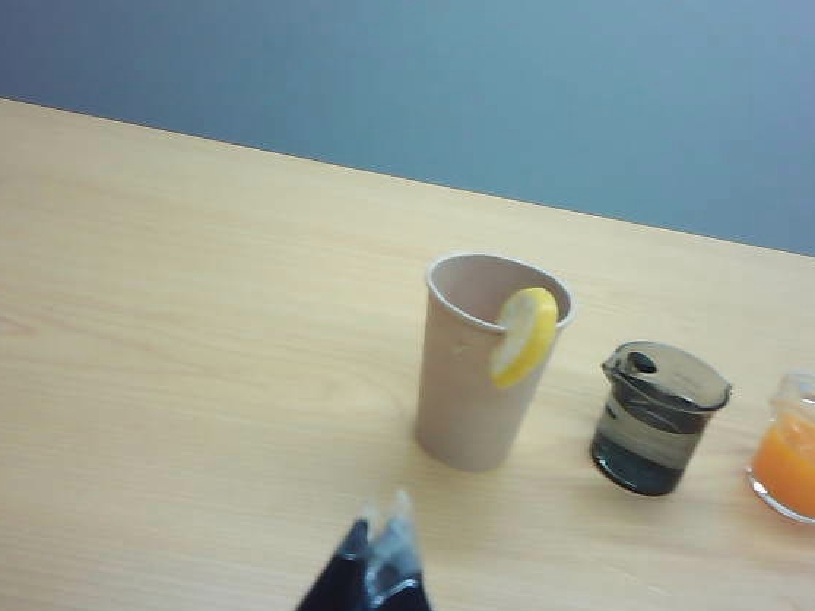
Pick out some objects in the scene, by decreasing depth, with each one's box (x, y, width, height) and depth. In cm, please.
- dark glass pitcher: [590, 342, 142, 154], 32.9 cm
- white paper cup: [415, 253, 159, 218], 32.3 cm
- lemon slice: [489, 288, 69, 101], 27.6 cm

